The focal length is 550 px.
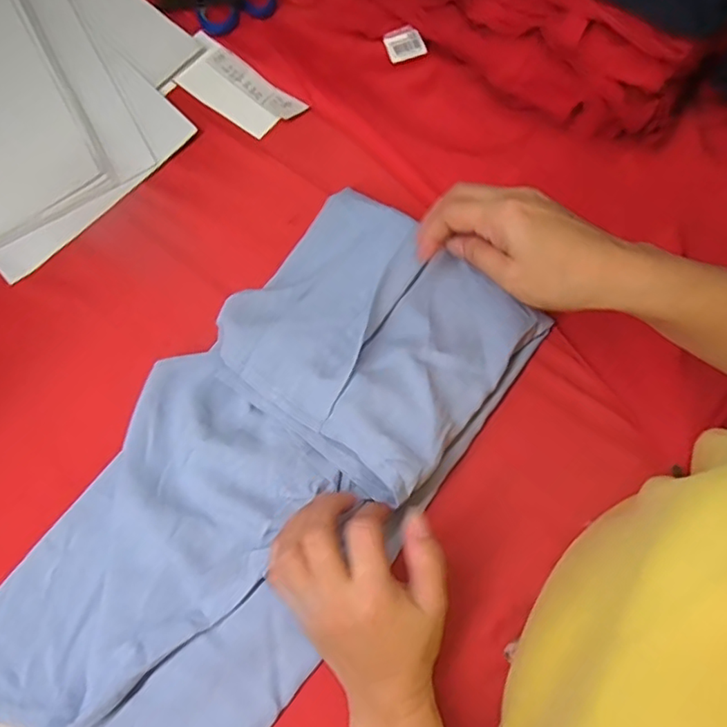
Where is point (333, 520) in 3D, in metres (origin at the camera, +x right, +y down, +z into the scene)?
(-0.017, 0.090, 0.318)

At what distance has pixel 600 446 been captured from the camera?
0.408 metres

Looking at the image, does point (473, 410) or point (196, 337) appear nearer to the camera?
point (473, 410)

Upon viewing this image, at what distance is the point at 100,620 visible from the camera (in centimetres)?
36.5

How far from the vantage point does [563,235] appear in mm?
323

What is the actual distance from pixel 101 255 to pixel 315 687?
371mm

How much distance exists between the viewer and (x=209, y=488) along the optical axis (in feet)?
1.252

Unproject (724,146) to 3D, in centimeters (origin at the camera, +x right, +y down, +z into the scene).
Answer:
(29.6, -17.8, 45.5)

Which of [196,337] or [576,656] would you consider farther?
[196,337]

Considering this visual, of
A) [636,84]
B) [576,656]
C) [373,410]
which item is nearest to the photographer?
[576,656]

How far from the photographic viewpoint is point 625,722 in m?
0.208

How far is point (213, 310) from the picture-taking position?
17.40 inches

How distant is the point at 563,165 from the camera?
1.524ft

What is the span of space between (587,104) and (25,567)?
541 millimetres

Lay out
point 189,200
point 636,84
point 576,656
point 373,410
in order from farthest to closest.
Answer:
point 189,200 > point 636,84 > point 373,410 > point 576,656

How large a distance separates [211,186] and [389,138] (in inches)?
6.24

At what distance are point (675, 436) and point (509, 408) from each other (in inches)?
4.73

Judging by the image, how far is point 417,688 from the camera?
1.042 feet

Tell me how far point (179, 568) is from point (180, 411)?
0.110 m

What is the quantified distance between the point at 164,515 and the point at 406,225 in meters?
0.277

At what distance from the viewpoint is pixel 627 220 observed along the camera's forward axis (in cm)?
47.2

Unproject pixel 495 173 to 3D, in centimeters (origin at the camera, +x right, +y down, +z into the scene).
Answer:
(11.3, -16.2, 47.4)
